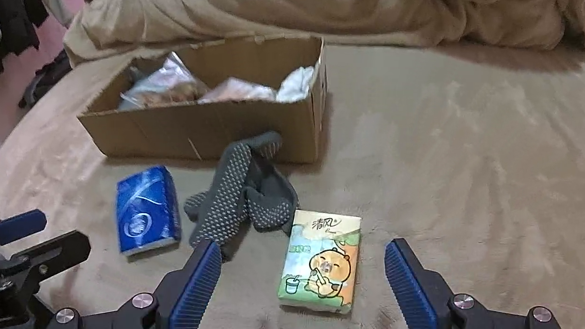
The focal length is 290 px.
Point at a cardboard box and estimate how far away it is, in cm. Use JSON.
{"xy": [198, 131], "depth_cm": 23.6}
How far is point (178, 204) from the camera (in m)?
0.24
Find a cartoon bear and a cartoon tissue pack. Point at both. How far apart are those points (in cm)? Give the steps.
Cartoon bear: pixel (329, 266), depth ≈ 17.3 cm
Cartoon tissue pack: pixel (324, 243), depth ≈ 18.3 cm
Difference across the image ≈ 1.3 cm
Depth difference = 18.3 - 17.3 = 1.0 cm
Distance = √(difference across the image² + depth difference²) = √(1.3² + 1.0²) = 1.6 cm
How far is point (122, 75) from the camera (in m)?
0.31
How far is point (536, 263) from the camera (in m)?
0.16
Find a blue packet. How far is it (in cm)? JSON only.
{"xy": [145, 202], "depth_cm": 22.2}
